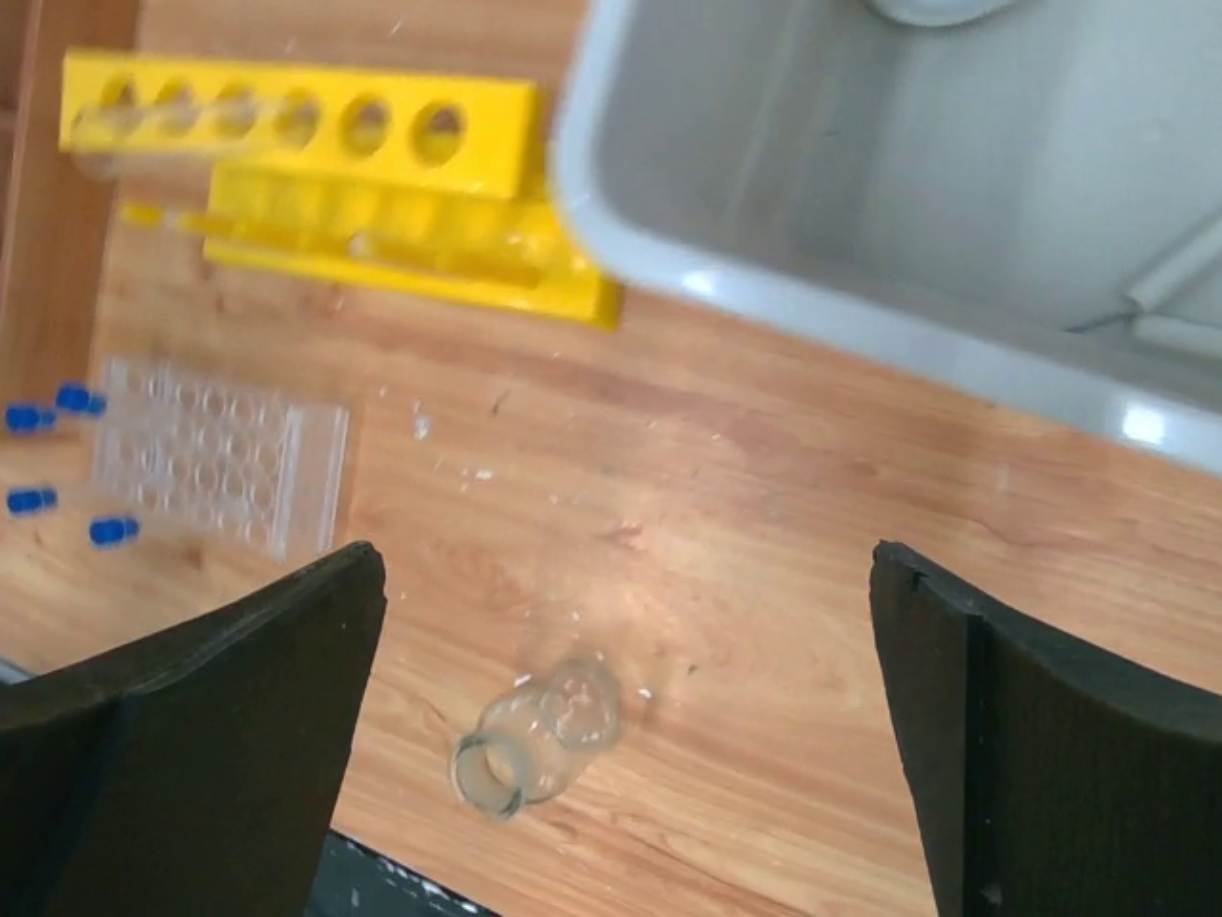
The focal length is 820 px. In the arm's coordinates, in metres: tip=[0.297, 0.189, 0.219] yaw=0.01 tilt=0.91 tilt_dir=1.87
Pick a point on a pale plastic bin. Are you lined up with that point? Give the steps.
Pale plastic bin: pixel (905, 190)
Where the gripper would land if it went straight down: (811, 497)
Error right in the image ≈ 0.037 m
Error up in the image ≈ 0.121 m
Image right, in the arm's axes = (cos(yaw), sin(yaw)) = (cos(0.01), sin(0.01)) = (1.000, 0.010)
Image up, in the arm's axes = (-sin(yaw), cos(yaw)) = (-0.010, 1.000)
Move = error right × image right + error up × image up = 0.037 × (1.000, 0.010) + 0.121 × (-0.010, 1.000) = (0.036, 0.121) m
New position = tip + move = (0.297, 0.189) + (0.036, 0.121) = (0.333, 0.310) m
Distance to move = √(0.036² + 0.121²) = 0.126 m
Lined up (within 0.02 m)? 0.126 ≥ 0.02, so no
